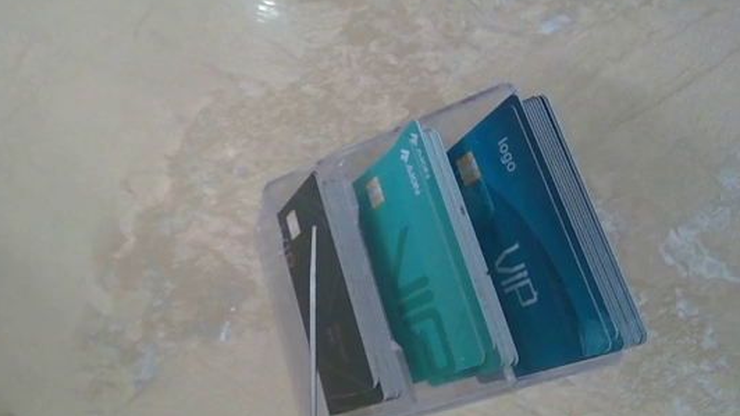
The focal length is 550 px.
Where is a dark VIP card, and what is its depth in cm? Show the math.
Location: (349, 381)
Edges: (292, 196), (357, 408)
Apparent size = √((357 − 292)² + (408 − 196)²) = 222 px
Actual size ≈ 8.8 cm
Distance = focal length × actual size / apparent size = 550 × 8.8 / 222 = 21.8 cm
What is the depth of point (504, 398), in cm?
23.2
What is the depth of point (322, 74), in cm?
28.0
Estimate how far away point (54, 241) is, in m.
0.29
